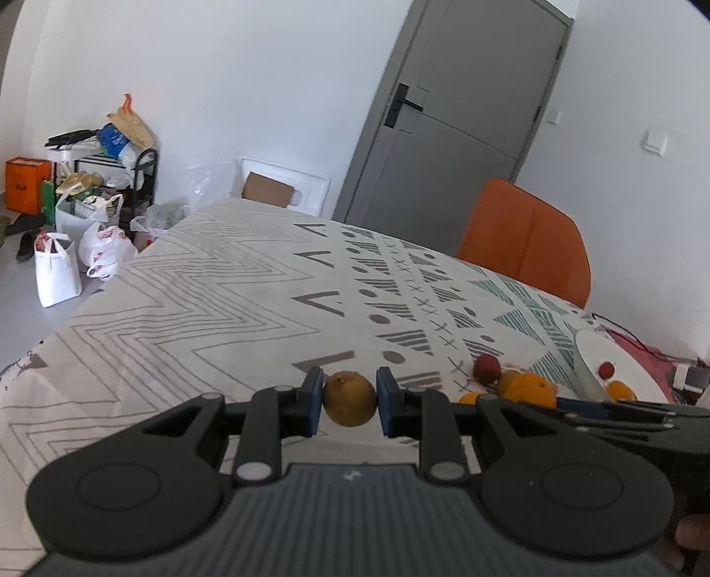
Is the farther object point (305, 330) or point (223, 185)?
point (223, 185)

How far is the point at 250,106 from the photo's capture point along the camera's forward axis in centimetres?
132.6

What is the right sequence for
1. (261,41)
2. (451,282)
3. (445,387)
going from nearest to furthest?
1. (445,387)
2. (451,282)
3. (261,41)

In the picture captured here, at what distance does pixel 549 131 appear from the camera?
133.2 centimetres

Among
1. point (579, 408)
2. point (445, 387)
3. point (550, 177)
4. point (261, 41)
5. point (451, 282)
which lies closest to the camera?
point (579, 408)

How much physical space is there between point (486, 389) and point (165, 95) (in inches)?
70.26

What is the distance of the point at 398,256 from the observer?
1.392 ft

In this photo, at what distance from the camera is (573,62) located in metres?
1.105

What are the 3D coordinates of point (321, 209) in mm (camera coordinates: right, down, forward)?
(-153, -437, 1621)

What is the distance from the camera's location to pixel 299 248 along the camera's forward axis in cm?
35.1

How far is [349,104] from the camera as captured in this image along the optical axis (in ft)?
4.478

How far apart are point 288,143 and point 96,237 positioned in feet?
3.194

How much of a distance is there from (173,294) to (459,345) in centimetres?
24.1

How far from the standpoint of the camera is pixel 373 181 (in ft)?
5.152

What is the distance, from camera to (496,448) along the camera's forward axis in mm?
69

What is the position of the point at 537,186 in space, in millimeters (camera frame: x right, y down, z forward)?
(931, -555, 1404)

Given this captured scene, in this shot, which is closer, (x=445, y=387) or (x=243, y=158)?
(x=445, y=387)

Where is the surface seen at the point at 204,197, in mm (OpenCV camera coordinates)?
(-668, -446, 1338)

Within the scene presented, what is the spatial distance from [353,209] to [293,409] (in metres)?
1.613

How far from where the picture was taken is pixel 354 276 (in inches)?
13.25

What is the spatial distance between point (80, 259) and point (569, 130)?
2.306 m

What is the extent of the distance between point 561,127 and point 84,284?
2.317 metres
